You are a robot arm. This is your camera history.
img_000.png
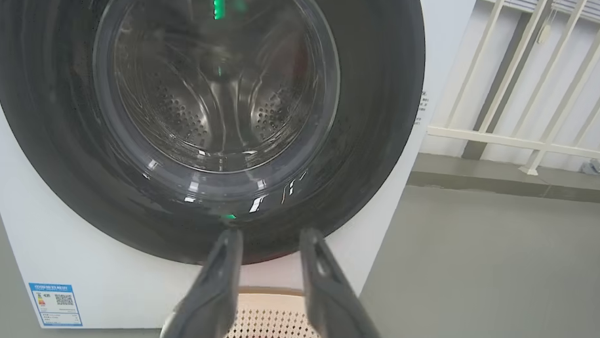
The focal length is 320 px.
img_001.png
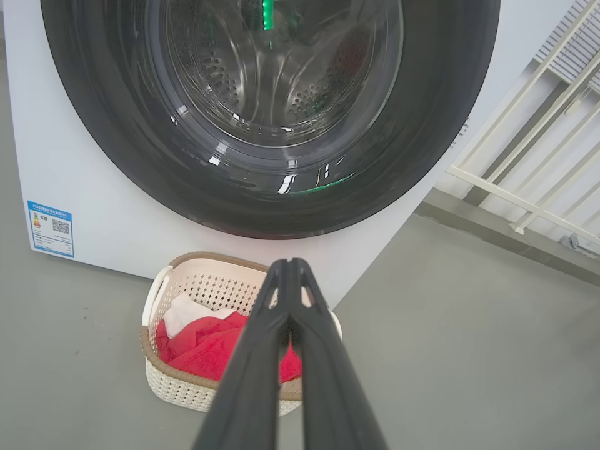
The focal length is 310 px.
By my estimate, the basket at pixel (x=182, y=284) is 52.7 cm from the camera.
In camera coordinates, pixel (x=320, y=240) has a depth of 51.9 cm.
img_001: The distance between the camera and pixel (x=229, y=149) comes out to 44.1 cm.
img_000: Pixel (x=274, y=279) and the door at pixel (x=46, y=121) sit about 39.7 cm from each other.
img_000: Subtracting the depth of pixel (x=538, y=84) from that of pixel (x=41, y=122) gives -114.0 cm.
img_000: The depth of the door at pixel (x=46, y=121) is 35.1 cm.
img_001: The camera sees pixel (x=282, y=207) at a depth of 46.0 cm.
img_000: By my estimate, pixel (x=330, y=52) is 41.4 cm from the camera.
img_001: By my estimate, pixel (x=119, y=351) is 46.0 cm from the camera.
